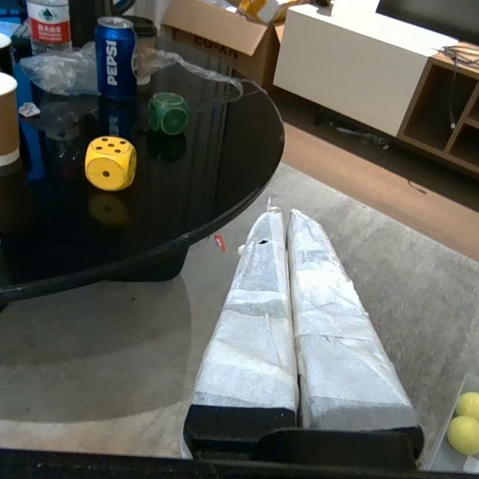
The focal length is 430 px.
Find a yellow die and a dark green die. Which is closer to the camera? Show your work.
Yellow die: at (110, 163), depth ≈ 49.5 cm
Dark green die: at (168, 112), depth ≈ 63.0 cm
Depths: 49.5 < 63.0
Answer: yellow die
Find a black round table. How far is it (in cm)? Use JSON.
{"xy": [189, 199], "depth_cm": 53.0}
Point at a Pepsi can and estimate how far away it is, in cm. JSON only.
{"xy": [116, 57], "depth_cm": 67.8}
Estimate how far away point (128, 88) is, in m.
0.725
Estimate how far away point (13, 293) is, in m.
0.386
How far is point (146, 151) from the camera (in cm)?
60.9
